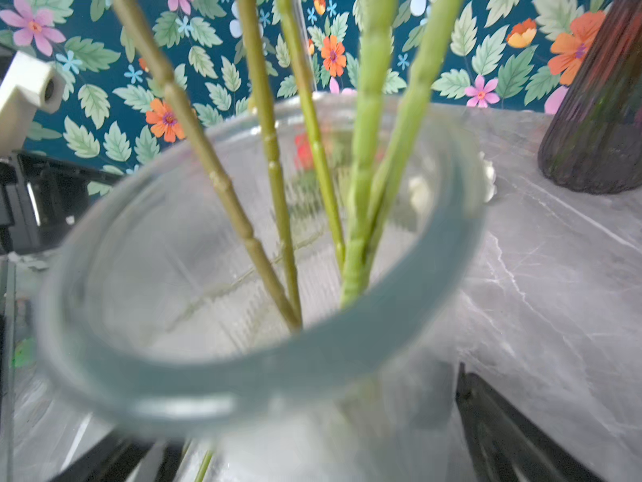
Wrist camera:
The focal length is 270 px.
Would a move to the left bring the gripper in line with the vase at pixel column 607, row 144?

no

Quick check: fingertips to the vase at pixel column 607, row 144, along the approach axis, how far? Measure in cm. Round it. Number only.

20

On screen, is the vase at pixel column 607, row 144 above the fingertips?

yes

